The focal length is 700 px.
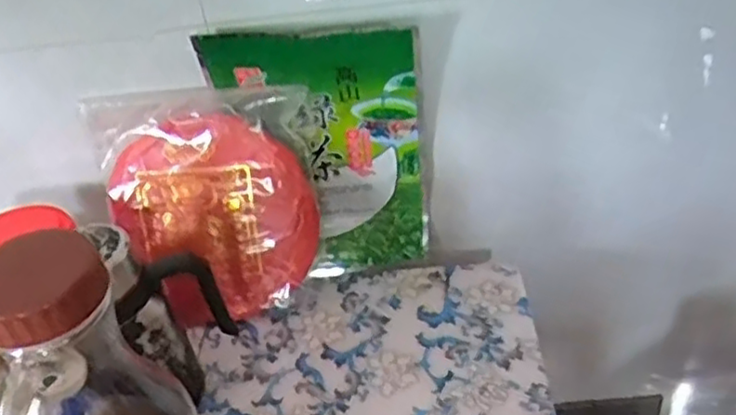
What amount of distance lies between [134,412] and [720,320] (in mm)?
651

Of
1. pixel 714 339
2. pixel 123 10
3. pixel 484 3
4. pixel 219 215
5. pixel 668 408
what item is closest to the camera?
pixel 484 3

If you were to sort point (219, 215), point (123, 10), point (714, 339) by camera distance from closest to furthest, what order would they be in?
point (123, 10)
point (219, 215)
point (714, 339)

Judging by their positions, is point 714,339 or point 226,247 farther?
point 714,339

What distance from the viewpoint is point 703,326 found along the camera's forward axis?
31.18 inches

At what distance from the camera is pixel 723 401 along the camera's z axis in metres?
0.878

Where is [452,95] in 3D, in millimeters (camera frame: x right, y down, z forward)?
(76, -102, 639)

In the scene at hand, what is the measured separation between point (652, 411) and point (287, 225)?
56.5cm

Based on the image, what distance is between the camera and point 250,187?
60.0 cm

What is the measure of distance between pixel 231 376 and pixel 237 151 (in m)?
0.192

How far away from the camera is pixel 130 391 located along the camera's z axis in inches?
15.64

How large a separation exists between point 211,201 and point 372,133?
0.496 feet

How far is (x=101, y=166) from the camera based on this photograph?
24.51 inches

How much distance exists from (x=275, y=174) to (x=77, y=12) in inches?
7.84

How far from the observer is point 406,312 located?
635 mm

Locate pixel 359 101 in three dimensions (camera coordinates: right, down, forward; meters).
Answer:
(-0.007, -0.089, 0.593)

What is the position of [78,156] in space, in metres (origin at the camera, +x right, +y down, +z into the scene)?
(-0.257, -0.045, 0.622)

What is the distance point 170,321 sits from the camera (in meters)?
0.544

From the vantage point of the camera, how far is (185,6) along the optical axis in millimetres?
545

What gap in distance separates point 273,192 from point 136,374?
0.774ft

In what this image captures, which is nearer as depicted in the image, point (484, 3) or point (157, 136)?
point (484, 3)

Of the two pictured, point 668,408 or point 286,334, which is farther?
point 668,408

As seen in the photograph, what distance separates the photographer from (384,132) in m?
0.615
